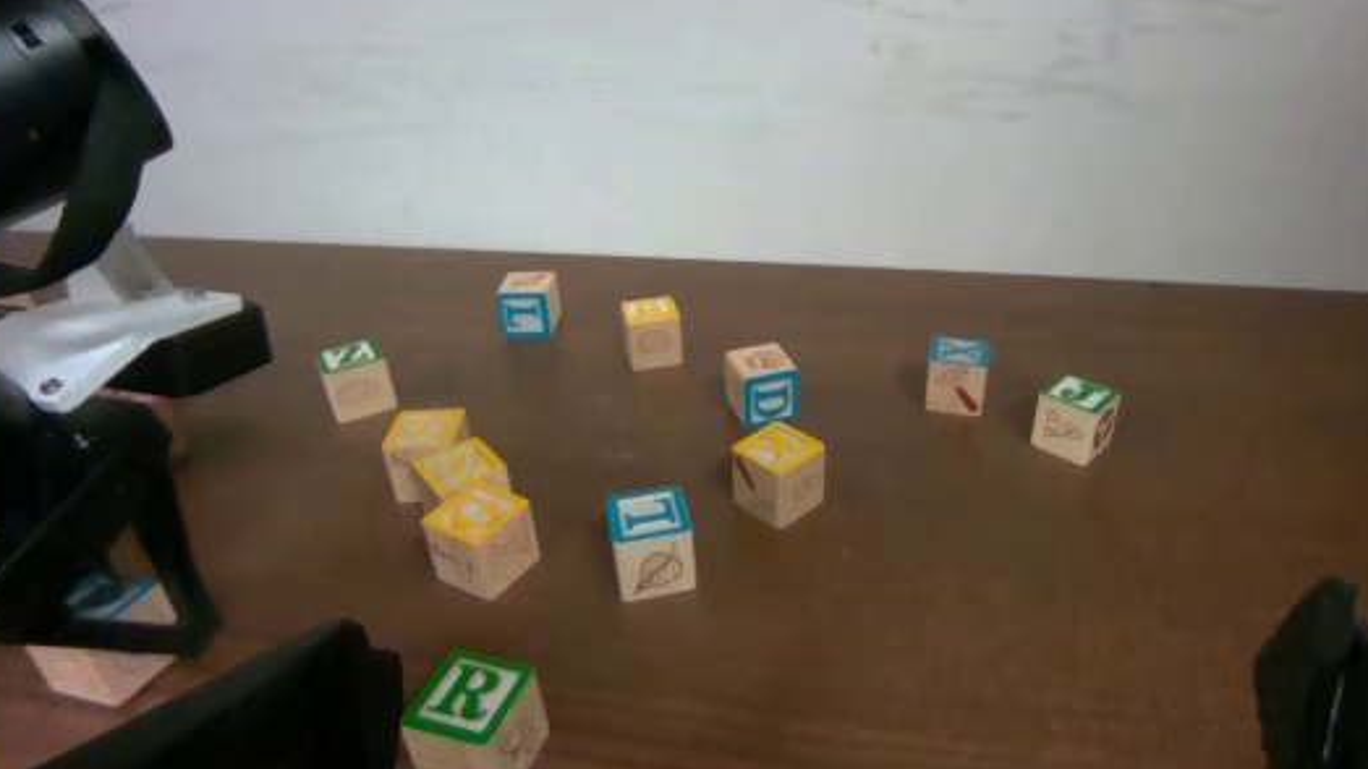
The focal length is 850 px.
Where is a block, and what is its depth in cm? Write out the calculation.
Location: (780, 453)
Opposite edges: (779, 425), (779, 527)
Size in the image = 527 - 425 = 102 px
Physical size ≈ 4.5 cm
Distance from the camera = focal length · physical size / size in the image = 850 · 4.5 / 102 = 37.5 cm
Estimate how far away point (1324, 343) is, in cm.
52.6
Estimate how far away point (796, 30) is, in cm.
54.9
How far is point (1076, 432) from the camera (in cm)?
41.1
